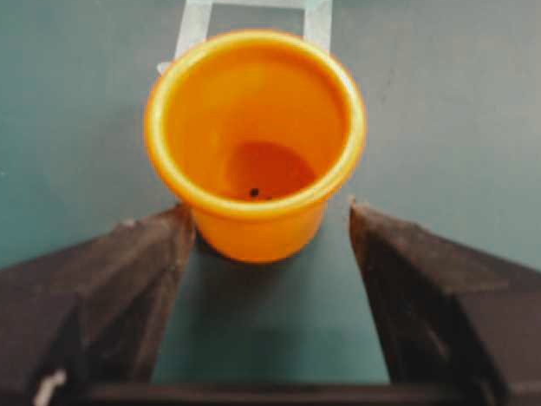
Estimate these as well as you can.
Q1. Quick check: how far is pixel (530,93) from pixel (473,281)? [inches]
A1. I get 6.3 inches.

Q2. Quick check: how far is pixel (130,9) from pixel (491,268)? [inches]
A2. I get 7.7 inches.

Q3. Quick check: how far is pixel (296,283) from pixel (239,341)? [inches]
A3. I get 1.0 inches.

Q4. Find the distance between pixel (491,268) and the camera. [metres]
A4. About 0.093 metres from the camera.

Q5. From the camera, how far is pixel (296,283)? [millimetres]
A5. Looks like 183 millimetres.

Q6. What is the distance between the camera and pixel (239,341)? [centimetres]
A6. Depth: 17.5 centimetres.

